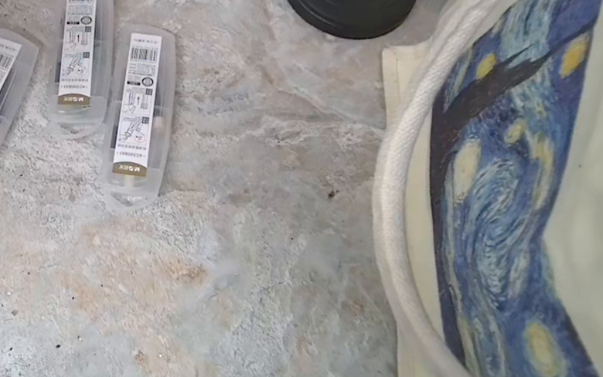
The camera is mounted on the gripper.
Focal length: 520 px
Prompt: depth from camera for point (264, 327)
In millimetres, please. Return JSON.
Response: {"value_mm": 370}

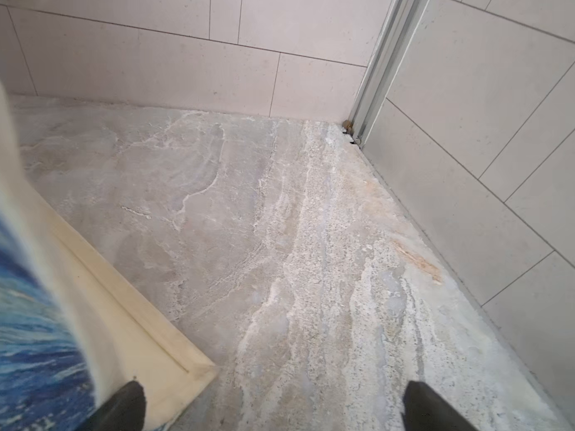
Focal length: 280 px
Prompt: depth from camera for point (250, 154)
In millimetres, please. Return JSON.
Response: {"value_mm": 337}

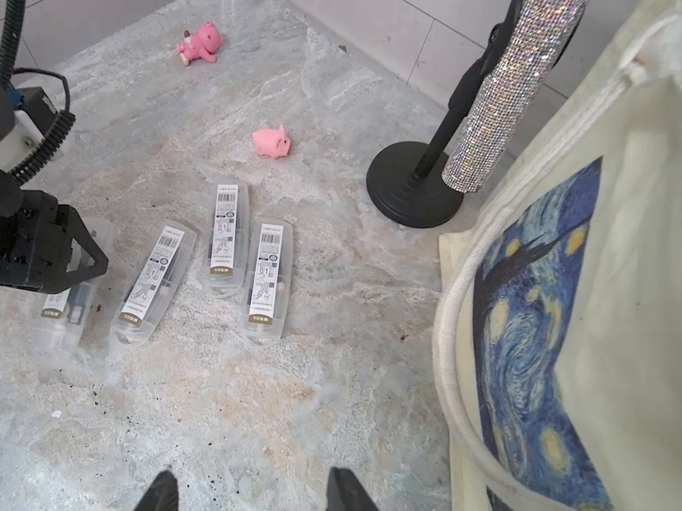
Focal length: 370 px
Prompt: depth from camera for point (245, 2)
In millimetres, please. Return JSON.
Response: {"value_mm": 625}

